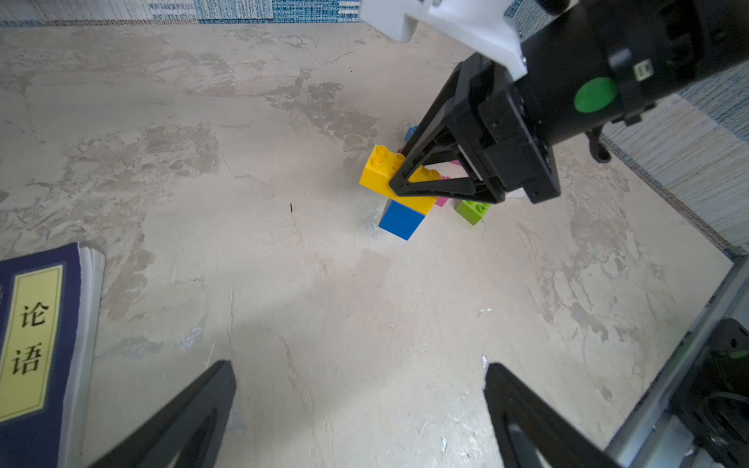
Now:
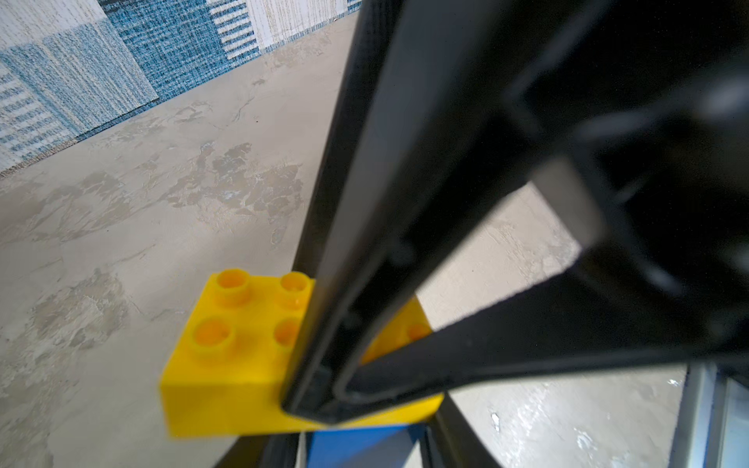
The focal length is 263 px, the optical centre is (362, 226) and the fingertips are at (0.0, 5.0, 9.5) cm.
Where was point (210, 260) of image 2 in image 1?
[290, 156]
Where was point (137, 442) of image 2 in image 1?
[209, 253]
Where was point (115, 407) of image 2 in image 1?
[197, 223]
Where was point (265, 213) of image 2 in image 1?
[342, 142]
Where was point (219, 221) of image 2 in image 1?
[304, 131]
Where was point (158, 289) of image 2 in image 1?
[245, 158]
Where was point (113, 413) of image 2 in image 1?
[194, 227]
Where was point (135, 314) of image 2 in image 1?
[224, 168]
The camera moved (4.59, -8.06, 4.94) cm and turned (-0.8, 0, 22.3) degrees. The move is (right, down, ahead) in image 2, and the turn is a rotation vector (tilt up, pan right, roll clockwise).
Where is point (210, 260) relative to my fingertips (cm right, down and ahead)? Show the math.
Same point in image 1: (290, 156)
Lens distortion: small, but non-square pixels can throw off triangulation
Estimated depth ≈ 27.6 cm
Right of the camera ≈ -16.0 cm
Down from the camera ≈ 3.4 cm
From the fingertips = (right, down, depth) - fingertips = (-16.0, 3.4, 27.6) - (0.0, 5.0, 9.5) = (-16.0, -1.6, 18.1) cm
Between the fingers? no
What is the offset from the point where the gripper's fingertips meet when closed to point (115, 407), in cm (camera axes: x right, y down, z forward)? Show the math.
Same point in image 1: (197, 223)
Lens distortion: small, but non-square pixels can throw off triangulation
Estimated depth ≈ 21.0 cm
Right of the camera ≈ -19.8 cm
Down from the camera ≈ 13.7 cm
From the fingertips = (right, down, depth) - fingertips = (-19.8, 13.7, 21.0) - (0.0, 5.0, 9.5) = (-19.8, 8.7, 11.5) cm
Between the fingers? no
